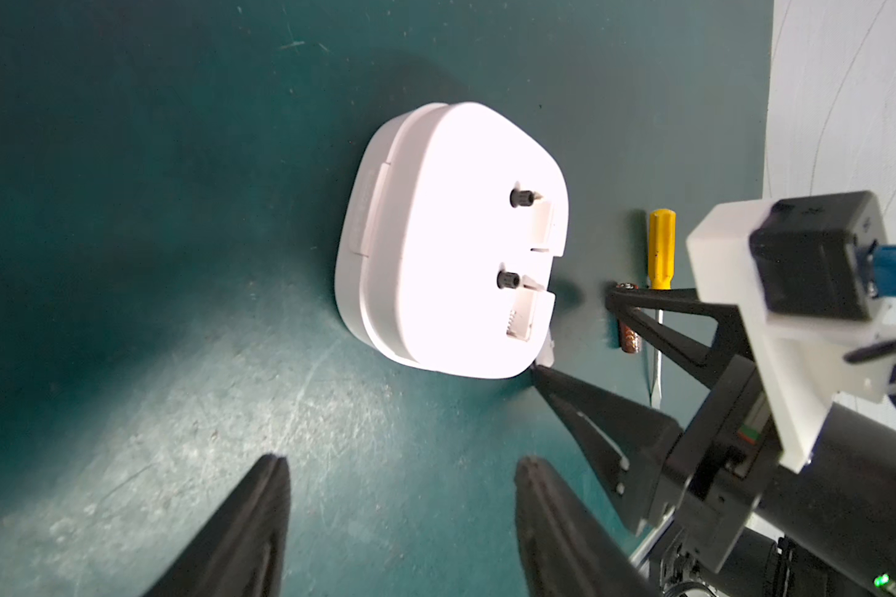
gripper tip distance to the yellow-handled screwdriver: 30.1 cm
